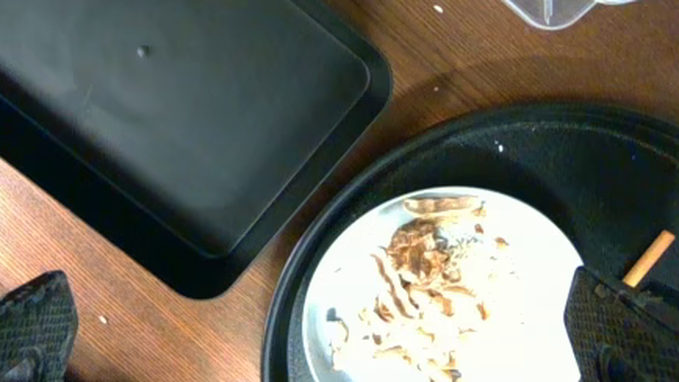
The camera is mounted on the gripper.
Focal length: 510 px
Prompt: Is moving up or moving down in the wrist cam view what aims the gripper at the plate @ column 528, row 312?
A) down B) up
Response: A

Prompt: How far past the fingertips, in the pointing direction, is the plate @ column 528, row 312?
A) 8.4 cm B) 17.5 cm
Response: B

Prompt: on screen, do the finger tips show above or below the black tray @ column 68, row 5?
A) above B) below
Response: B

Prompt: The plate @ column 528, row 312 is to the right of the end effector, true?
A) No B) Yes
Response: B

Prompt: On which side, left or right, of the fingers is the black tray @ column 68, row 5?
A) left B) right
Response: A

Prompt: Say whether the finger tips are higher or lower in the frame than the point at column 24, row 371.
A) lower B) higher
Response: B

